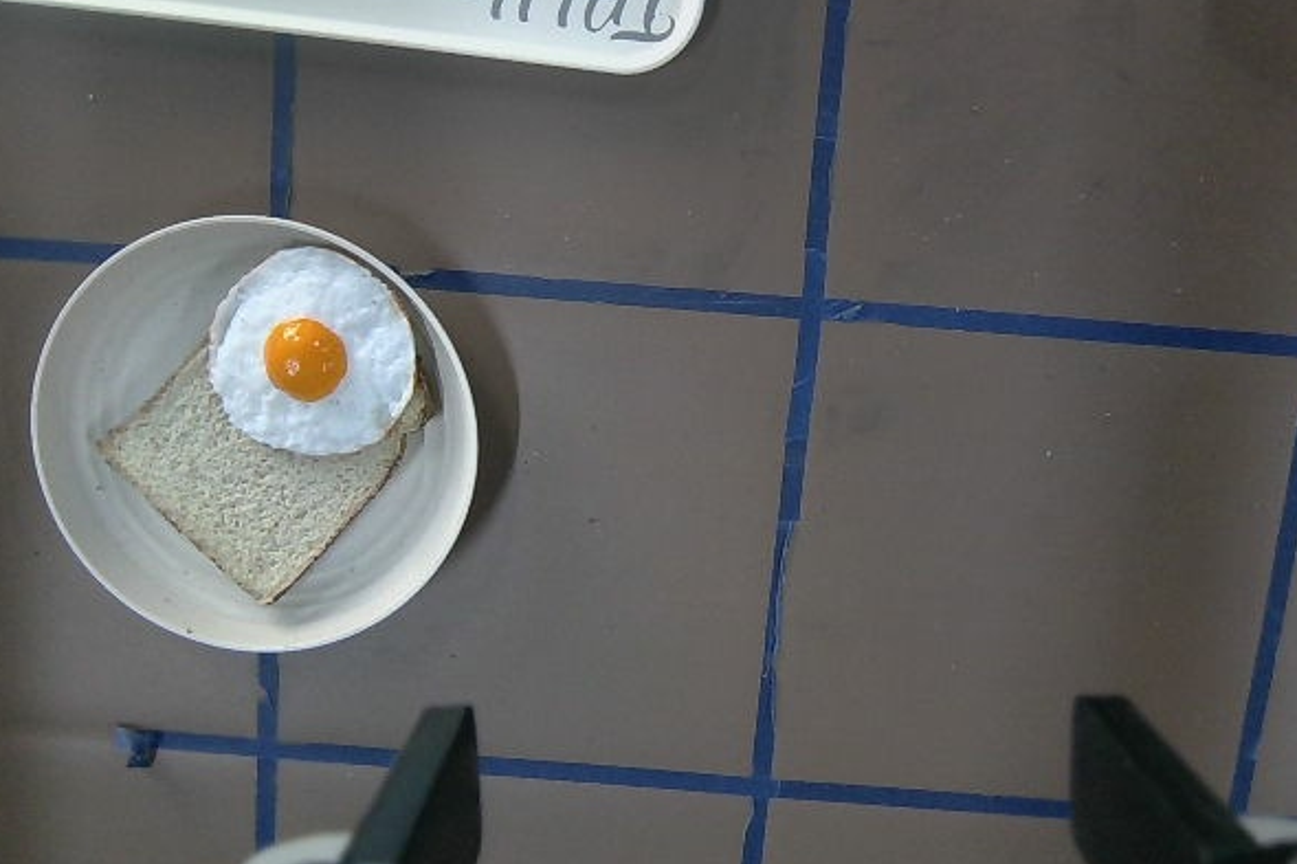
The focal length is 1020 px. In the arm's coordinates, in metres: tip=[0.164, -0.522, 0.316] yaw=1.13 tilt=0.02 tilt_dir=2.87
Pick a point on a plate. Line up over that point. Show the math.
Plate: at (95, 537)
Spot straight below the gripper: (723, 420)
Gap right in the picture ~ -0.290 m
Gap up in the picture ~ -0.045 m
Picture right, in the arm's axes = (cos(yaw), sin(yaw)) = (cos(1.13), sin(1.13)) = (0.427, 0.904)
Picture up, in the arm's axes = (-sin(yaw), cos(yaw)) = (-0.904, 0.427)
Move = gap right * picture right + gap up * picture up = -0.290 * (0.427, 0.904) + (-0.045) * (-0.904, 0.427) = (-0.083, -0.281) m
Goal = tip + move = (0.164, -0.522) + (-0.083, -0.281) = (0.081, -0.803) m
Distance to move = sqrt((-0.083)**2 + (-0.281)**2) = 0.293 m
Lined up before the move (within 0.02 m)? 0.293 >= 0.02, so no
